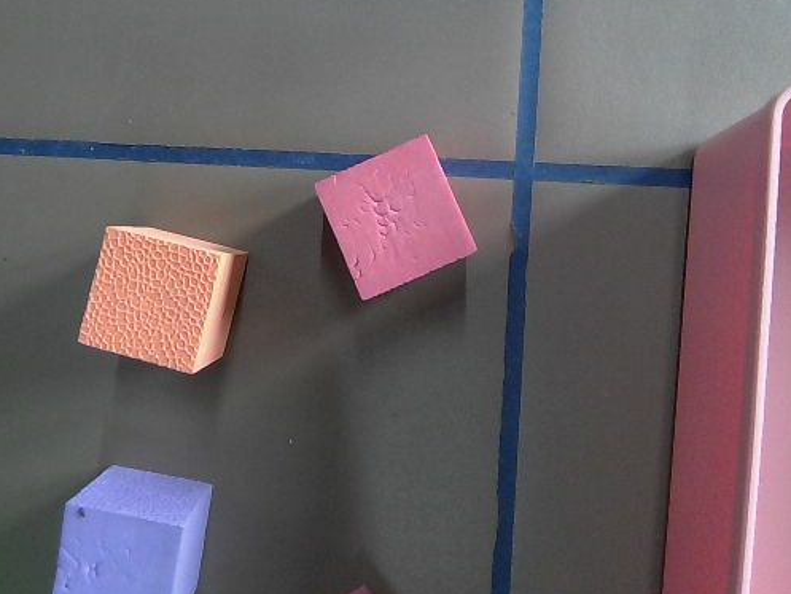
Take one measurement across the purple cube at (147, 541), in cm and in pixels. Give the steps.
True size ≈ 7.2 cm
Endpoints: (63, 529), (200, 549)
Size in the image = √((200 - 63)² + (549 - 529)²) = 138 px
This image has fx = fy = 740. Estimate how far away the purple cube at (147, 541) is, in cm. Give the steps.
Distance from the camera = focal length · true size / size in the image = 740 · 7.2 / 138 = 38.6 cm
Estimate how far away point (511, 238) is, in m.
0.402
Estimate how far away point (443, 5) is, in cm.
40.9
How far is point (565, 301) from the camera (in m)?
0.399
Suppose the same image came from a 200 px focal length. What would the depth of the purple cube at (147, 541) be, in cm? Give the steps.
Distance from the camera = focal length · true size / size in the image = 200 · 7.2 / 138 = 10.4 cm
